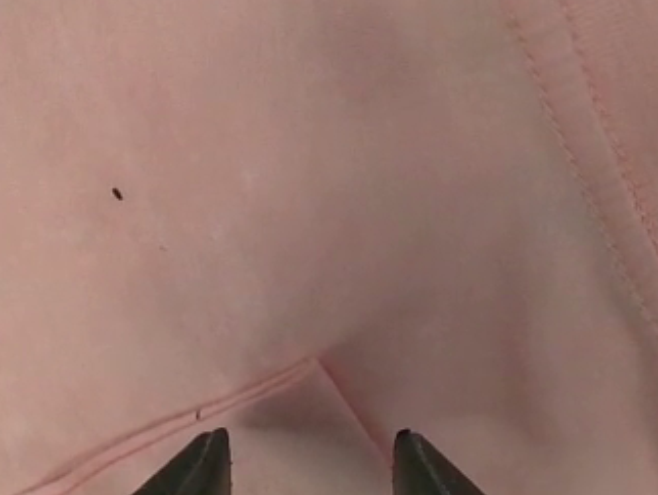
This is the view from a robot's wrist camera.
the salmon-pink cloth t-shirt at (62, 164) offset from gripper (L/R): 47 mm to the left
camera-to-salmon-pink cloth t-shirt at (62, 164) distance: 154 mm
